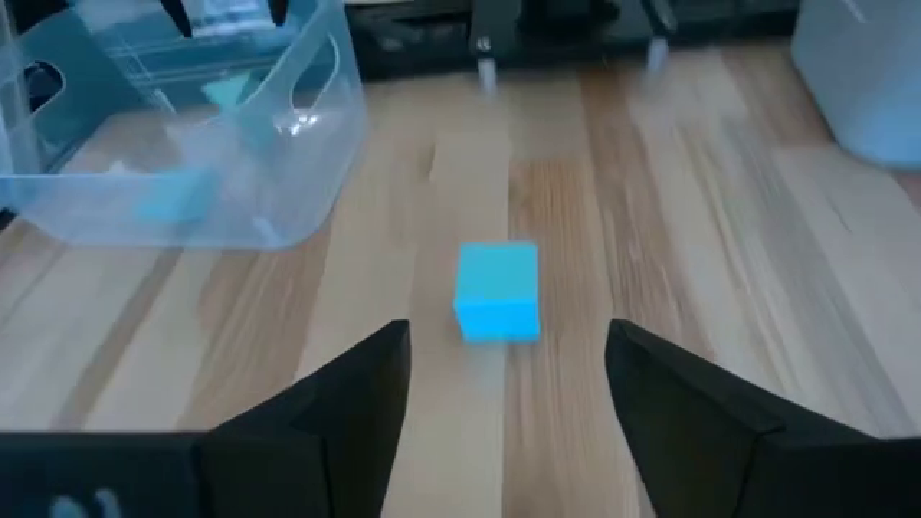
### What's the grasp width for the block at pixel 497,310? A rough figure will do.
3 cm

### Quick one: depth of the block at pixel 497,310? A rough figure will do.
18 cm

